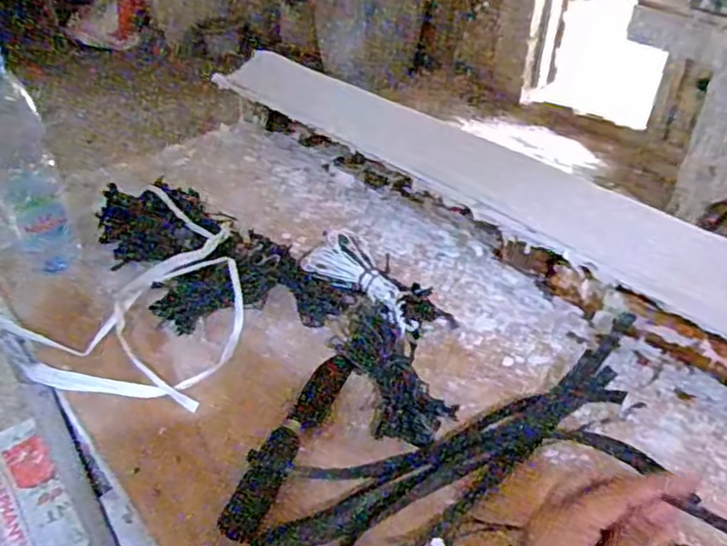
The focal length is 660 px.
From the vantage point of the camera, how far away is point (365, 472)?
19.48 inches

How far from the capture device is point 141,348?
0.597 meters

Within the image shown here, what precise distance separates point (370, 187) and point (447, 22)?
218.8 cm

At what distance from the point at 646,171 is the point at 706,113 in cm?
109.2

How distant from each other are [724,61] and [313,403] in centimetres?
119.4

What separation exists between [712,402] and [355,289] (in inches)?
12.55

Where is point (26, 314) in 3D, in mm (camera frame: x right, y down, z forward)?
(-359, 44, 667)

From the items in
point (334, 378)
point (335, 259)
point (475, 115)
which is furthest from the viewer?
point (475, 115)

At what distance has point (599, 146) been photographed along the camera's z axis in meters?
2.571

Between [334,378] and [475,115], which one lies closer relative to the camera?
[334,378]

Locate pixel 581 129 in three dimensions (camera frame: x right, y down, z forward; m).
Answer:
(0.812, -0.532, 2.624)

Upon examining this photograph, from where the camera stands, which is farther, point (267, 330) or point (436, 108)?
point (436, 108)

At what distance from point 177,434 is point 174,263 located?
0.560 feet

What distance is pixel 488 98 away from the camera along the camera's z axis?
2749mm

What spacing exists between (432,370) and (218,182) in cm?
39.4

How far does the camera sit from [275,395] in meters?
0.553

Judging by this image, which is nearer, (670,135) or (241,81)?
(241,81)

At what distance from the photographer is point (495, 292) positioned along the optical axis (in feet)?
2.238

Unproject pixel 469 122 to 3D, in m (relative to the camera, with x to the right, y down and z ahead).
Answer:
(0.408, -0.586, 2.695)

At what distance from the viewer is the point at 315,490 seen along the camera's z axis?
47.3 cm

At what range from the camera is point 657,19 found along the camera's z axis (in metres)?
1.441

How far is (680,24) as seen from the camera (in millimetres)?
1409

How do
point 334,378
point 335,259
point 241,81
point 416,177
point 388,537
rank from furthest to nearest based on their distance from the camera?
point 241,81 > point 416,177 > point 335,259 > point 334,378 > point 388,537
